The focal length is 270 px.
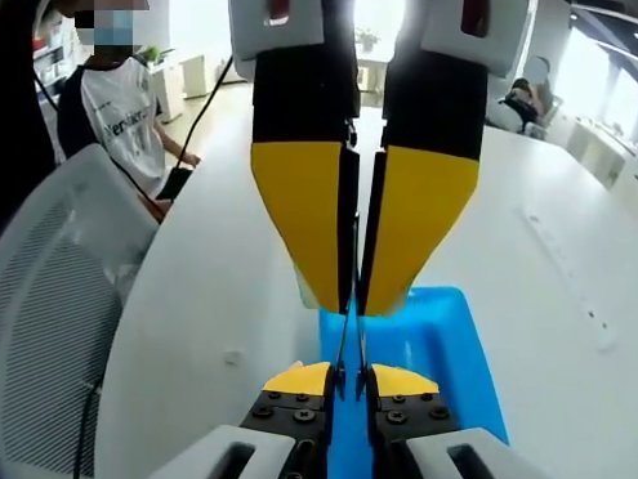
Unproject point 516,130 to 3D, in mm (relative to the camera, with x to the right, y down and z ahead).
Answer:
(1443, -837, 1528)

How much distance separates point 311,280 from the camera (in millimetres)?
70

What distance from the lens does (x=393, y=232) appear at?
0.060 meters

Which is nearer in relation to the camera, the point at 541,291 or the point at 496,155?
the point at 541,291

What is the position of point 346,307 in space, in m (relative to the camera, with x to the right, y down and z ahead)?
(0.008, 0.020, 0.077)

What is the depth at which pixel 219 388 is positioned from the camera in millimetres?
196

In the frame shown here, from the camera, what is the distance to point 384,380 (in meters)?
0.086

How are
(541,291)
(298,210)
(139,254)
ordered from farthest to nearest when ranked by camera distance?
(139,254)
(541,291)
(298,210)

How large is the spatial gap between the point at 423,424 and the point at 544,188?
63.3 centimetres

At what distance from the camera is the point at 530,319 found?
23.2 cm

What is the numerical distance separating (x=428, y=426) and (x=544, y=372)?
25.2cm

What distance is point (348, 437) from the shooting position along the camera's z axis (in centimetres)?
16.7

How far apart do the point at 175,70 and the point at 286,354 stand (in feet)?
12.361

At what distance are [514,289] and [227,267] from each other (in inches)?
13.42

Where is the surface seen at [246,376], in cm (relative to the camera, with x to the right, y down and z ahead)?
(-6.4, 11.5, 20.6)

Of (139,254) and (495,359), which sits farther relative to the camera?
(139,254)

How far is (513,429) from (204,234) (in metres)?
0.403

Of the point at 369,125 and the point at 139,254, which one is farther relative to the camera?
the point at 369,125

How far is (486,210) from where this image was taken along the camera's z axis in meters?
0.376

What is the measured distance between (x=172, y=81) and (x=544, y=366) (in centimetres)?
378.8

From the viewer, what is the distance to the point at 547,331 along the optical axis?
21.8 centimetres

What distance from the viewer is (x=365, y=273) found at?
68mm

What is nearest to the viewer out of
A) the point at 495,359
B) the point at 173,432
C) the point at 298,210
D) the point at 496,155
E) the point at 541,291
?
the point at 298,210
